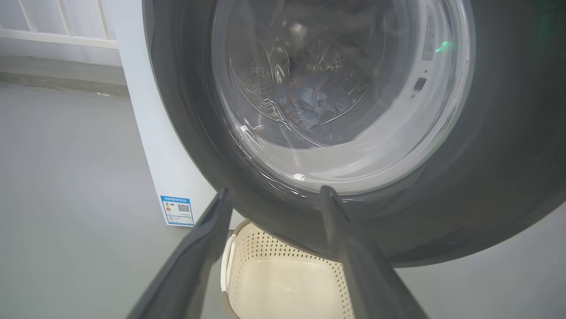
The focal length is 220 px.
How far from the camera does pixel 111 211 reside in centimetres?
56.7

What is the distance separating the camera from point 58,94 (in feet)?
2.953

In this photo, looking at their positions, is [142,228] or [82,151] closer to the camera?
[142,228]

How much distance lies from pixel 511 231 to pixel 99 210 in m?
0.797

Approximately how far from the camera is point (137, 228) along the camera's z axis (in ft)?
1.781

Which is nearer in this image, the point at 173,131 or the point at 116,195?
the point at 173,131

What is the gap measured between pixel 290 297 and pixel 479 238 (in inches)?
15.94

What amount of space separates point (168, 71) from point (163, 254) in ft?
1.399

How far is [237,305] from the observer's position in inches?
17.29

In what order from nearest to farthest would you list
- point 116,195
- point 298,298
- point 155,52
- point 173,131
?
point 155,52, point 173,131, point 298,298, point 116,195

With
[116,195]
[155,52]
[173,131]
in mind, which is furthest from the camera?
[116,195]

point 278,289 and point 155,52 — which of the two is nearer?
point 155,52

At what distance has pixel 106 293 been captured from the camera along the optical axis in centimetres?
42.2

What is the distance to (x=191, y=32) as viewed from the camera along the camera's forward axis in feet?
0.907

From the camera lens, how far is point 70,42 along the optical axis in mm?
829

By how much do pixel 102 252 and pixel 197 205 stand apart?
248 millimetres

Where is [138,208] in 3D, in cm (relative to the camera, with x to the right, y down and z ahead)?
(-40.3, 14.9, 58.9)

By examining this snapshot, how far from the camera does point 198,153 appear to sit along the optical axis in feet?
1.164

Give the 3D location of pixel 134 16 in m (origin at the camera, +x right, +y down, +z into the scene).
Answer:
(-0.202, -0.187, 0.280)

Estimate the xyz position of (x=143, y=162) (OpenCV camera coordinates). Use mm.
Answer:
(-462, 25, 701)

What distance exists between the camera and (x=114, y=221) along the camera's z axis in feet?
1.797

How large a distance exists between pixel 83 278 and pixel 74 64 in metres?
1.025

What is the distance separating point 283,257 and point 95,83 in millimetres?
1045
